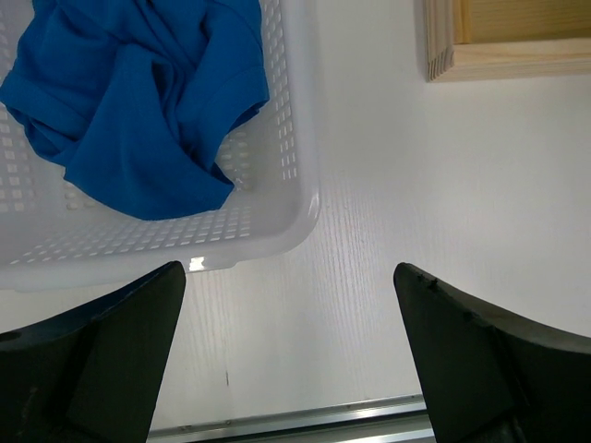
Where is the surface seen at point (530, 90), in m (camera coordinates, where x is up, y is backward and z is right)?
(0.132, -0.349, 0.229)

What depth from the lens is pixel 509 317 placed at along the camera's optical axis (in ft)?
0.295

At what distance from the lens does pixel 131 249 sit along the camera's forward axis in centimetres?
24.2

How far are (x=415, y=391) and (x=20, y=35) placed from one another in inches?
19.21

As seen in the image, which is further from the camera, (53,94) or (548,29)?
(548,29)

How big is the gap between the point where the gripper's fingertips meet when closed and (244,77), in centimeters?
17.1

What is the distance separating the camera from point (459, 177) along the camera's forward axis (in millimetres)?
350

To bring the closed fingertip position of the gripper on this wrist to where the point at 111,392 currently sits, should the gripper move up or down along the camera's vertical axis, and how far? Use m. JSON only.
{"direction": "down", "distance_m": 0.022}

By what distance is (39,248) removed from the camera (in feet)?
0.856

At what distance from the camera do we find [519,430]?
72 millimetres

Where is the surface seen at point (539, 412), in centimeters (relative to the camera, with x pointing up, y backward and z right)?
(-3.4, -6.4, 4.4)

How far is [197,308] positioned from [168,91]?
19.2 cm

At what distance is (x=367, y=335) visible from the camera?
354 millimetres

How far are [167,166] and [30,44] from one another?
5.29 inches

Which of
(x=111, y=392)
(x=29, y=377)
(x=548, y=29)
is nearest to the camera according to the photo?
(x=29, y=377)

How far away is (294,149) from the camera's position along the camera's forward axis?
0.241 m

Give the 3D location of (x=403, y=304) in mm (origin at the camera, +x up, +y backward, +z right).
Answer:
(-31, -141, 42)

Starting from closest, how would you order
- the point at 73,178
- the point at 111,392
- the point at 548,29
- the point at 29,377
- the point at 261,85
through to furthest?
the point at 29,377
the point at 111,392
the point at 261,85
the point at 73,178
the point at 548,29

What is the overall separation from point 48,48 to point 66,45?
0.58 inches

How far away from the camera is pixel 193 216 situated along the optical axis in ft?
0.989

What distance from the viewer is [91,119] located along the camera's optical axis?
0.287 m

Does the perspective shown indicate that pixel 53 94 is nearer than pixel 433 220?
Yes

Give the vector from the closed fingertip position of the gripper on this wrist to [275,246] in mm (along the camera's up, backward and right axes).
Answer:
(5, -88, -12)

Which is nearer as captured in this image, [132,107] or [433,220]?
[132,107]

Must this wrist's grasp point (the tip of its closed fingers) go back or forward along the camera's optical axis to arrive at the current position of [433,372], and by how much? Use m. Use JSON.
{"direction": "back", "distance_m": 0.039}

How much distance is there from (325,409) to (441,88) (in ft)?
1.096

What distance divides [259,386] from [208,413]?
5.6cm
